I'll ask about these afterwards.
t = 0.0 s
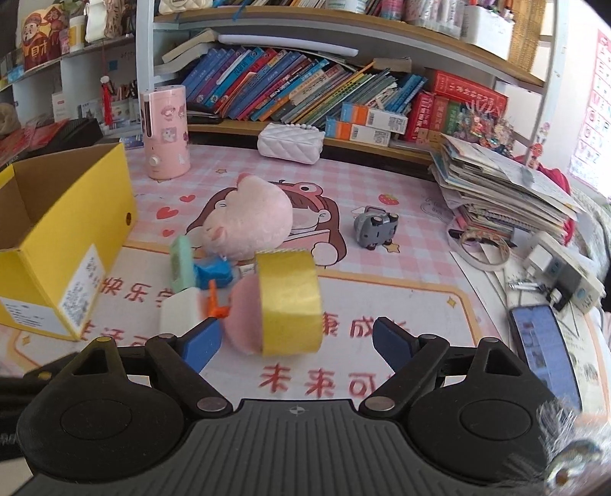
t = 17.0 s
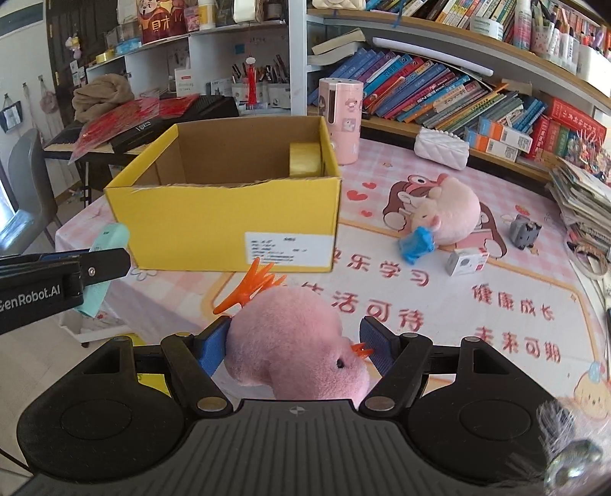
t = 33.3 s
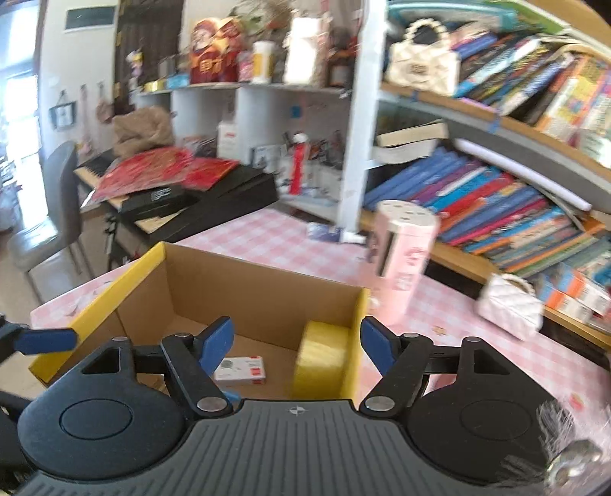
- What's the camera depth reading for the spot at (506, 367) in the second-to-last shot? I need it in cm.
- Around 6cm.
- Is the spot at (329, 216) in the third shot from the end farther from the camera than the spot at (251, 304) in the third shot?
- Yep.
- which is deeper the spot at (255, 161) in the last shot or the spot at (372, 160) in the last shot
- The spot at (255, 161) in the last shot.
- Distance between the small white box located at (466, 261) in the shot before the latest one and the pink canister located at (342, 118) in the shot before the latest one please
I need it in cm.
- Around 32cm.
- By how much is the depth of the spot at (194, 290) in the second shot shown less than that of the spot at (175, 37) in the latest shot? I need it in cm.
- 81cm.
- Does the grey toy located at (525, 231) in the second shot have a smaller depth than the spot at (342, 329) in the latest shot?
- Nope.
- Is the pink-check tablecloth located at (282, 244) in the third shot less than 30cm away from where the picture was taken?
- Nope.
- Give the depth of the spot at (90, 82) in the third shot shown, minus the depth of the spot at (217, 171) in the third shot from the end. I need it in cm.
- 106cm.
